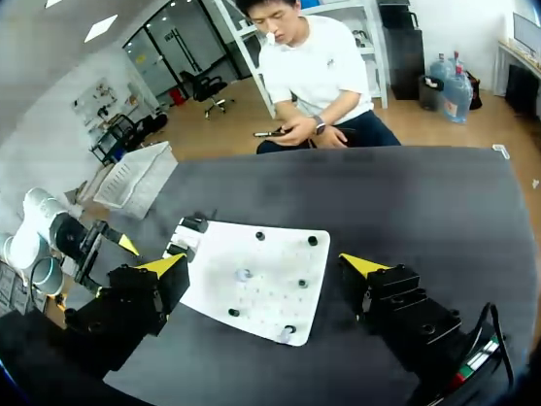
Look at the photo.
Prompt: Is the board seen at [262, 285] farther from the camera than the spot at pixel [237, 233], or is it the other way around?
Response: spot at pixel [237, 233]

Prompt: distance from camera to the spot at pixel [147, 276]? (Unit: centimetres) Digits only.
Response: 7.0

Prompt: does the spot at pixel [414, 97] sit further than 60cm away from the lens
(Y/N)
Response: Y

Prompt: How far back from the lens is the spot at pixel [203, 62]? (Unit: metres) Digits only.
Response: 3.396

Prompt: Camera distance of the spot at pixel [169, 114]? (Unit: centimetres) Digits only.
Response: 415.6

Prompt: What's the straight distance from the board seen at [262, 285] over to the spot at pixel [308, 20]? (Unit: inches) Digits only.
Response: 34.4

